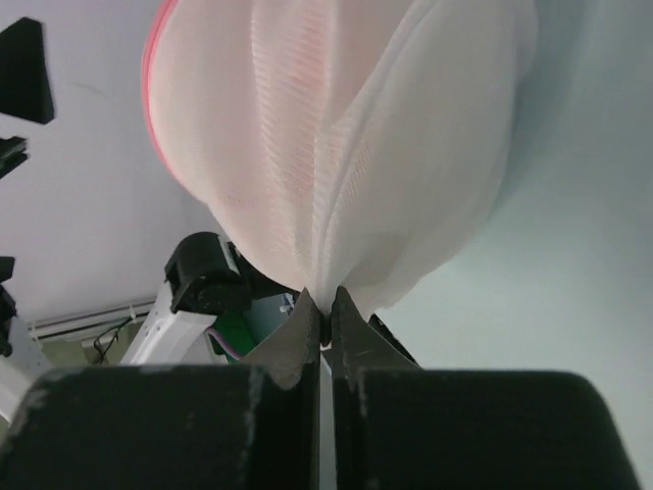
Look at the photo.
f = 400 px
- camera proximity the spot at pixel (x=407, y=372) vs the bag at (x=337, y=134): spot at pixel (x=407, y=372)
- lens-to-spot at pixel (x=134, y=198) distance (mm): 681
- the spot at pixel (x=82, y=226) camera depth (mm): 666
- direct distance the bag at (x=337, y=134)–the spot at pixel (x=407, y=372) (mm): 97
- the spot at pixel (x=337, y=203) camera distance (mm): 122
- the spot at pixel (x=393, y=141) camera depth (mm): 126
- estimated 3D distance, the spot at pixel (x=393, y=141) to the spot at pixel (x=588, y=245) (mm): 108
